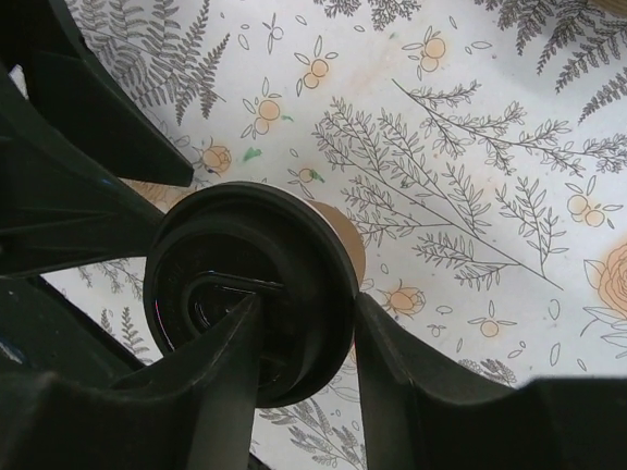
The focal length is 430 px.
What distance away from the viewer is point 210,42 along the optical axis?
25.2 centimetres

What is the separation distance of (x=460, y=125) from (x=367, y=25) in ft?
0.235

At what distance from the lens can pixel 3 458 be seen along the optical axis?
30 mm

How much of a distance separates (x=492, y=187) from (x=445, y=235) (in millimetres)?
34

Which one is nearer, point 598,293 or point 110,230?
point 110,230

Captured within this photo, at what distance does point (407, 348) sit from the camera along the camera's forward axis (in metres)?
0.094

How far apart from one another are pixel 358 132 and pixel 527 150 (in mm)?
86

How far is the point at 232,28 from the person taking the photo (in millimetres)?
247

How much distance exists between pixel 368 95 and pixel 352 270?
11.9 centimetres

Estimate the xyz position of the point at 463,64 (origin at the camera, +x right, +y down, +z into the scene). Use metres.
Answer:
(0.075, -0.085, 0.215)

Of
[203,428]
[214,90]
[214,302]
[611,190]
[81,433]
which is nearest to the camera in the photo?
[81,433]

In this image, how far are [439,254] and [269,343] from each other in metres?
0.123

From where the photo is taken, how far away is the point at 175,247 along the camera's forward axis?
150mm

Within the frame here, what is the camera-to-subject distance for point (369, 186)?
237 mm

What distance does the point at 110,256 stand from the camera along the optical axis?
0.618 ft

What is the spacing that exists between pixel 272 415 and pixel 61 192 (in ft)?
0.624

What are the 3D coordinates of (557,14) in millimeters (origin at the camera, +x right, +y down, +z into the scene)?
(114, -103, 201)

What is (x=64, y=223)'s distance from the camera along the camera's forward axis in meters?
0.168

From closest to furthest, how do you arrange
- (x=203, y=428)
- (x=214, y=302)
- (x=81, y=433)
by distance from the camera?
(x=81, y=433) → (x=203, y=428) → (x=214, y=302)

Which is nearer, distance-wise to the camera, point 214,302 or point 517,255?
point 214,302

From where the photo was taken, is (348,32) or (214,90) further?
(214,90)

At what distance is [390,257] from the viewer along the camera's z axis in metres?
0.239

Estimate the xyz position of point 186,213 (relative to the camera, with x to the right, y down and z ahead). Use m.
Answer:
(-0.046, -0.008, 0.156)
